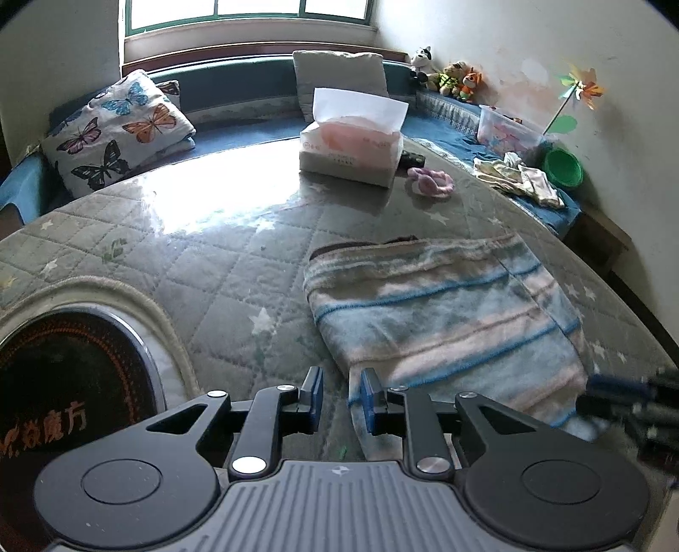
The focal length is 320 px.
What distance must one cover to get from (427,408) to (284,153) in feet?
1.41

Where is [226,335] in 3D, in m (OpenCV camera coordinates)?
(-0.081, 0.028, 0.207)

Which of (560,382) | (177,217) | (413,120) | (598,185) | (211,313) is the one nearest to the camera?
(560,382)

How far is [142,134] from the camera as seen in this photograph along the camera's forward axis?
0.97m

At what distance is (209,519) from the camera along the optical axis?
0.04m

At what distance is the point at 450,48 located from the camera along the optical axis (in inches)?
63.03

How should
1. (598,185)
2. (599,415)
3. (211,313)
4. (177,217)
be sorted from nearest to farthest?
(599,415)
(211,313)
(177,217)
(598,185)

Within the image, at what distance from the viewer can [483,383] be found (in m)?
0.18

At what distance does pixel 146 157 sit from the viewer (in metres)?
1.02

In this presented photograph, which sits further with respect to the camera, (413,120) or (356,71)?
(413,120)

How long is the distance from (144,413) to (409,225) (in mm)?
297

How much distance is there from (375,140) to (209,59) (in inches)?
73.57

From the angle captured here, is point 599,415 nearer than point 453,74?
Yes

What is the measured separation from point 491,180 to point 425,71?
1.28 m

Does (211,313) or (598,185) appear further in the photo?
(598,185)

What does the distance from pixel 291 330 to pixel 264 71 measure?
172.7 centimetres

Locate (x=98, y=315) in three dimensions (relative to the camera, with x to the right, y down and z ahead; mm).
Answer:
(-203, 16, 203)

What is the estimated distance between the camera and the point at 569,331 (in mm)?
201

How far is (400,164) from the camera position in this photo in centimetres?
42.2

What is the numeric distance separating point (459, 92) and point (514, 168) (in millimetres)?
833

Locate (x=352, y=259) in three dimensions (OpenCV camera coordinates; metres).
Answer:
(0.007, -0.028, 0.235)

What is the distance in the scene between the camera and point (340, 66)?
1.45 meters

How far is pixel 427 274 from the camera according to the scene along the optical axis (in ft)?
0.77
